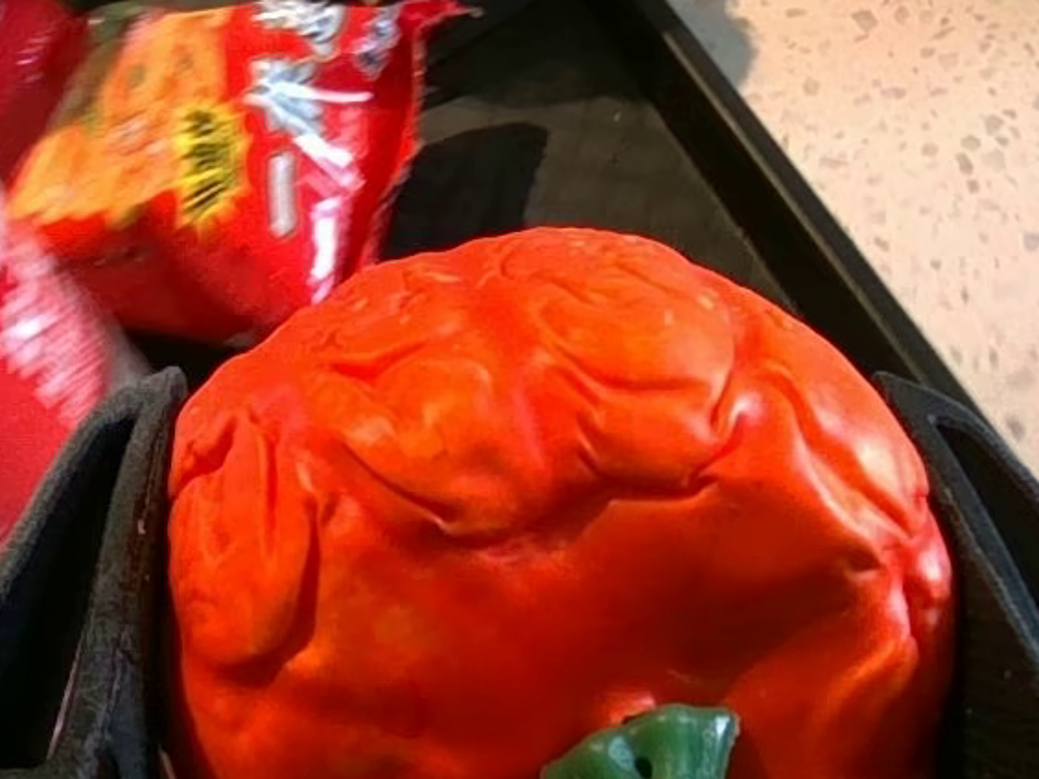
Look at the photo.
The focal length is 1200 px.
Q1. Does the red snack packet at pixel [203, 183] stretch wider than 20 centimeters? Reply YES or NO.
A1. NO

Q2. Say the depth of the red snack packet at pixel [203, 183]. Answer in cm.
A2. about 21.4 centimeters

